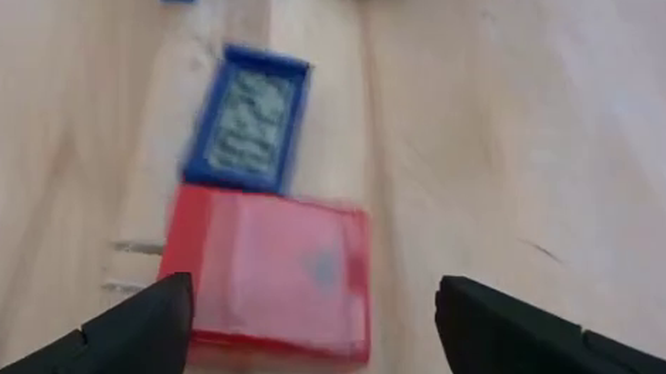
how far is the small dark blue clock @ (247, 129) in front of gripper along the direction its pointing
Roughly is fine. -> That'd be 0.06 m.
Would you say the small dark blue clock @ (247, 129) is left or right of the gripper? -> Going by the photo, left.
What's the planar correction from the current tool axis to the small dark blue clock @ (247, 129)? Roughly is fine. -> Move the gripper 0.02 m left and 0.03 m up.
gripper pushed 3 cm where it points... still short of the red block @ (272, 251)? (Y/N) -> N
